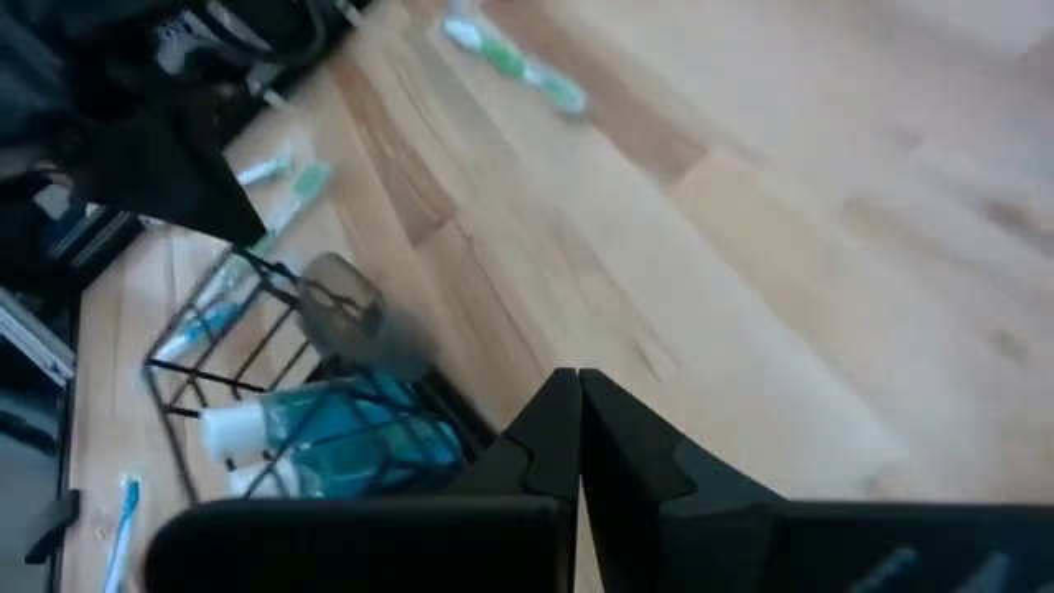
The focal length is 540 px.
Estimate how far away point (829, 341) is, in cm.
20.4
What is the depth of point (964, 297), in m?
0.188
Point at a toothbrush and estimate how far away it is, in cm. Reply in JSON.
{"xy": [481, 42], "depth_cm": 37.3}
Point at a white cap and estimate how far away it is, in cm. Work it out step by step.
Pixel: (236, 422)
Opposite edges: (230, 408), (237, 453)
Span in the image = √((237 − 230)² + (453 − 408)²) = 46 px
Physical span ≈ 1.9 cm
Distance from the camera = focal length × physical span / span in the image = 540 × 1.9 / 46 = 22.3 cm
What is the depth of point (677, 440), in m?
0.073
